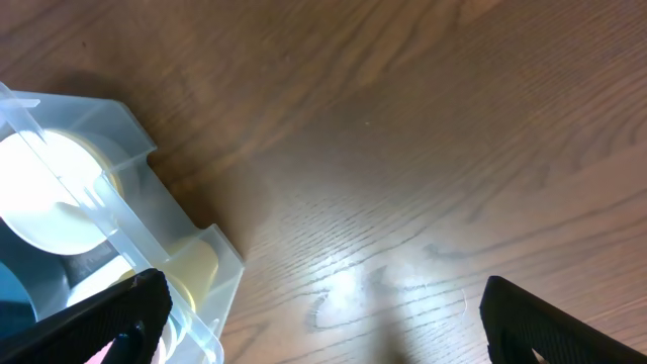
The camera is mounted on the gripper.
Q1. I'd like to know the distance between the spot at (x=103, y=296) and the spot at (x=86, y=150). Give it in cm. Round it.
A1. 27

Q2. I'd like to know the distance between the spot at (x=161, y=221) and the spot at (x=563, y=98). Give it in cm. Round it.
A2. 40

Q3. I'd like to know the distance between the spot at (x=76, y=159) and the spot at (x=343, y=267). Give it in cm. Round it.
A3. 28

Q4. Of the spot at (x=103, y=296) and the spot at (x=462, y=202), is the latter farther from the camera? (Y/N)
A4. Y

